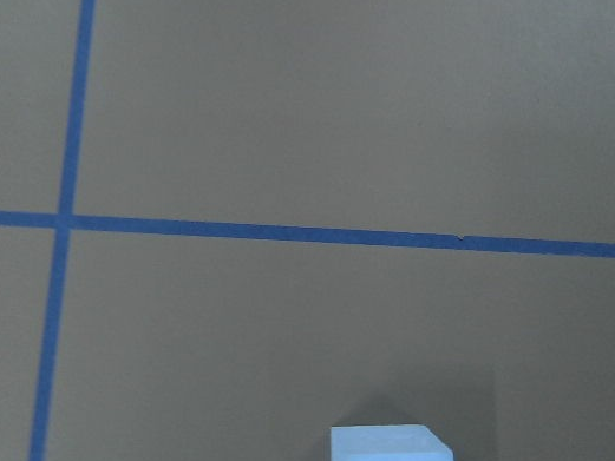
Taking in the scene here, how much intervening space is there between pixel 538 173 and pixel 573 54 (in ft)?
0.30

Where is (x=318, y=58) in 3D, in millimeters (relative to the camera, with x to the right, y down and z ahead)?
(7, -121, 382)

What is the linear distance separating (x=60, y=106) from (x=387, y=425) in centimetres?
30.5

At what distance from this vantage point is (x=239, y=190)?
1.213 ft

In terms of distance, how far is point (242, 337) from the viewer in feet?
1.18

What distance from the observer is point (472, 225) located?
1.236 ft

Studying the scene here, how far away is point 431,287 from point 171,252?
0.575ft

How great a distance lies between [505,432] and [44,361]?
0.999ft

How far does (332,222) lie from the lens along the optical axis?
0.37 m

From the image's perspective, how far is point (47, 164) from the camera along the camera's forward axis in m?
0.36

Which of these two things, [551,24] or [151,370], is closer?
[151,370]

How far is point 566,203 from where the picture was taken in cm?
38.2

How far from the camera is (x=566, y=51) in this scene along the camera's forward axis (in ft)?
1.29

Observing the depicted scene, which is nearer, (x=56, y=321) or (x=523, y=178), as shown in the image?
(x=56, y=321)

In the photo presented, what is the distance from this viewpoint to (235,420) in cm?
35.5

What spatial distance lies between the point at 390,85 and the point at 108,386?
0.908 ft

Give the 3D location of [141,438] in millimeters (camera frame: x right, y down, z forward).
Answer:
(-107, 133, 350)

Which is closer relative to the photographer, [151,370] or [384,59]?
[151,370]

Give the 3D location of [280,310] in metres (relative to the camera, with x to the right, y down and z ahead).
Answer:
(-0.018, 0.053, 0.364)

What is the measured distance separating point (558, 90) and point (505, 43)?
50mm

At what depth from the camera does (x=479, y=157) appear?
382 mm
